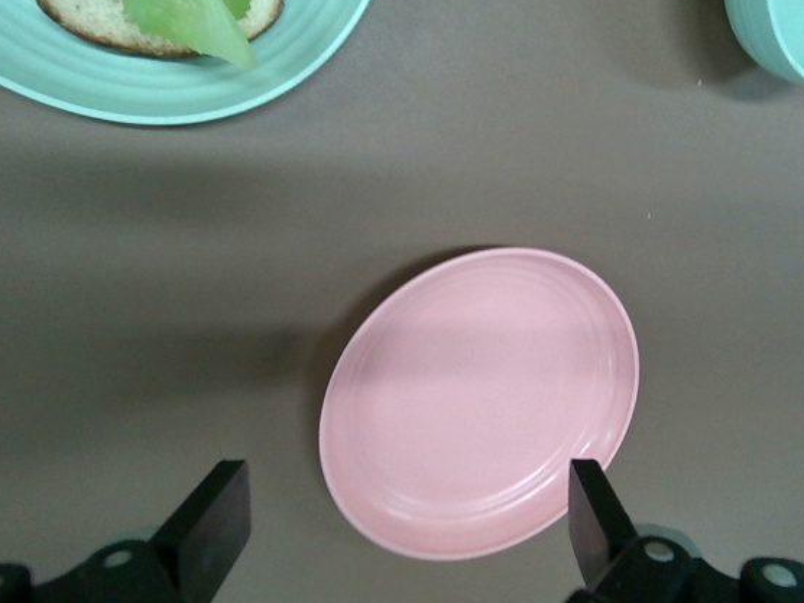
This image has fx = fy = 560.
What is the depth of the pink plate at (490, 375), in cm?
31.5
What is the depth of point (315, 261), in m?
0.287
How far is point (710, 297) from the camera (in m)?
0.387
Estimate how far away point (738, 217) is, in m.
0.376
